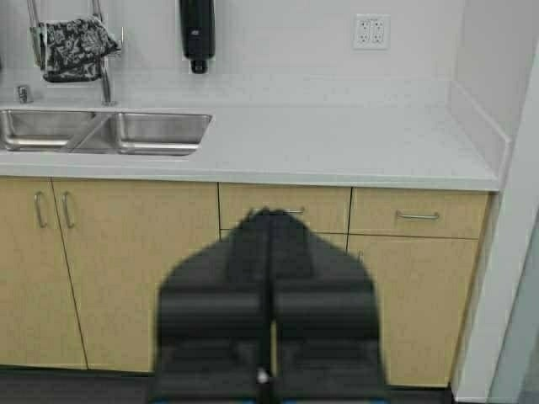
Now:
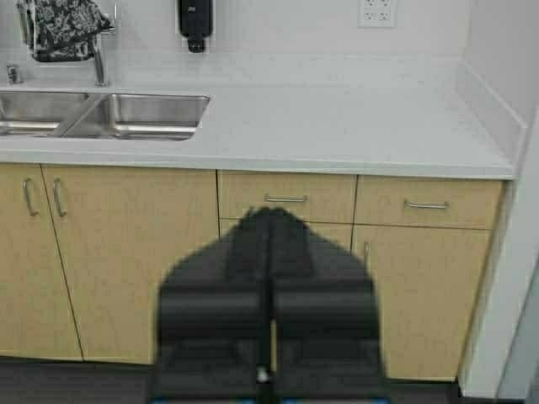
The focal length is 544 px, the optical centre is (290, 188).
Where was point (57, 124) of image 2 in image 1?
[65, 142]
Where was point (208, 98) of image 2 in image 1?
[209, 117]
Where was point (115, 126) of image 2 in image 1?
[121, 143]
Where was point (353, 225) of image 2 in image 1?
[347, 235]
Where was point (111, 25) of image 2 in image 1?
[118, 48]
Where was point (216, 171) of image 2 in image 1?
[218, 184]
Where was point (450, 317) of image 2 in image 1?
[442, 325]
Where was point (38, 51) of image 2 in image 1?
[48, 72]
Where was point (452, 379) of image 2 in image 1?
[445, 385]
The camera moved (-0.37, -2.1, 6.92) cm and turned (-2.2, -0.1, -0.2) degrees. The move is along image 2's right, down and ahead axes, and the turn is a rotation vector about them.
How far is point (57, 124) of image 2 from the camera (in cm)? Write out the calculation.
Match in image 1: (65, 142)
Lens distortion: small
Without the rotation = (65, 142) rotated by (2.2, 0.1, 0.2) degrees = (65, 120)
Disparity in x = 65 - 57 = 8 px, too small to triangulate
Depth ≈ 166.6 cm
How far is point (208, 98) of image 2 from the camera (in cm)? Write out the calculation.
Match in image 1: (209, 117)
Lens distortion: small
Without the rotation = (209, 117) rotated by (2.2, 0.1, 0.2) degrees = (210, 95)
Disparity in y = 95 - 98 = -3 px, too small to triangulate
Depth ≈ 159.4 cm
